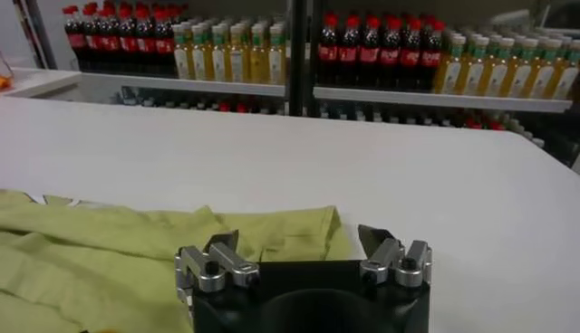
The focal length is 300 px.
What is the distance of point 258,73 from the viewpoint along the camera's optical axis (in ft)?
3.679

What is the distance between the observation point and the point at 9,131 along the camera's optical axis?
21.47 inches

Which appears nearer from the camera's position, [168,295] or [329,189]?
[168,295]

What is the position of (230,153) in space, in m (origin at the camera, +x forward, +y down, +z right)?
(0.499, -0.030, -0.103)

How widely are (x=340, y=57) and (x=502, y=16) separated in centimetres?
74.7

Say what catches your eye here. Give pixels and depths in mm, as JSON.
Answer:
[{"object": "cloth", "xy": [162, 244], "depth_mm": 311}]

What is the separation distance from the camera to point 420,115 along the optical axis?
130.1cm

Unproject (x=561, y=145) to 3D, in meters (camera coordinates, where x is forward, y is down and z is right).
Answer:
(1.108, -0.099, 1.007)

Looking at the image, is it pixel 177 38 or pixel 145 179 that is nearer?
pixel 145 179

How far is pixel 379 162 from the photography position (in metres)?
0.486

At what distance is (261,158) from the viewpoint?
1.597 ft

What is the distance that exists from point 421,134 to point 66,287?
581mm

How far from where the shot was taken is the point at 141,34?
3.597 feet

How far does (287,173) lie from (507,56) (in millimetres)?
991

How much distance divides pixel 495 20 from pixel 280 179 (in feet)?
4.352

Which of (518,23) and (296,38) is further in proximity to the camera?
(518,23)

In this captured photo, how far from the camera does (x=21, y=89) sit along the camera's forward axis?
77.3 centimetres

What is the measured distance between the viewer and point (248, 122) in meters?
0.605
